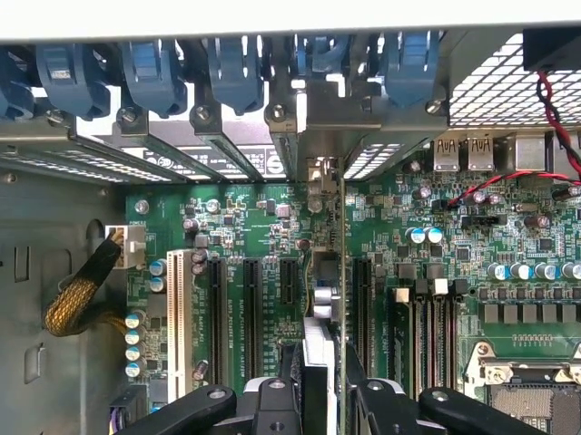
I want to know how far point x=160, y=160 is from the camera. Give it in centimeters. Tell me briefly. Measured from the camera, point x=160, y=160 is 14.4 centimeters away.
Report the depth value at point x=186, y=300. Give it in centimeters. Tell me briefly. Point x=186, y=300 sits 19.9 centimeters from the camera.
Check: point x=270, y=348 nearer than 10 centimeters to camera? no
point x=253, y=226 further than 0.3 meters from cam no
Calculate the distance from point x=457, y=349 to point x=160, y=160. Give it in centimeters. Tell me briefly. As the crow flies, point x=457, y=349 to point x=160, y=160 is 18.5 centimeters.
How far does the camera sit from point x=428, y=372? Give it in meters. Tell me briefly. The z-distance from the camera to point x=428, y=372 is 0.198 meters.
